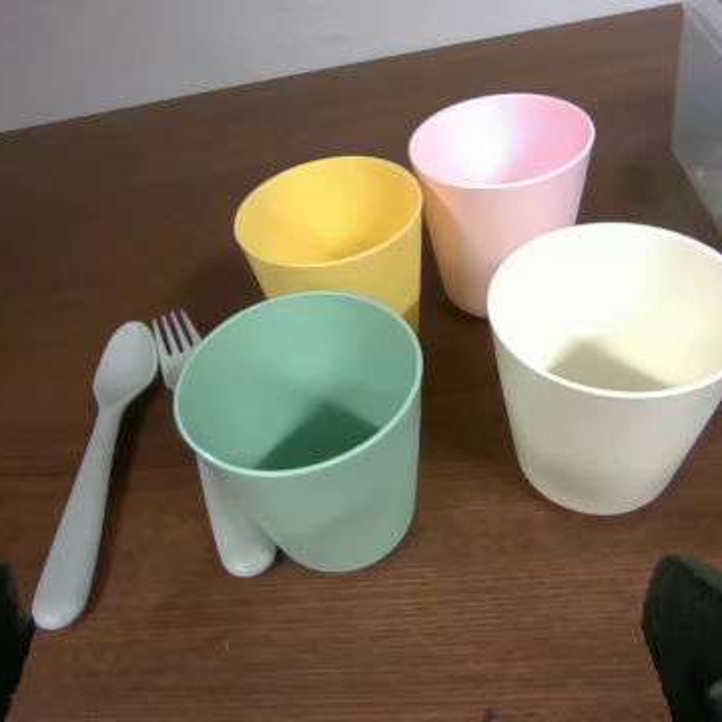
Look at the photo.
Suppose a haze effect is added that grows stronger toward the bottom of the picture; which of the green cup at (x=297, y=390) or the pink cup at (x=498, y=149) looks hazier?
The green cup.
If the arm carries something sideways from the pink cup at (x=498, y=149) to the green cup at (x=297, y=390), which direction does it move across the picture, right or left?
Left.
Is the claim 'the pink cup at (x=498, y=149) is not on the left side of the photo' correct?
Yes.
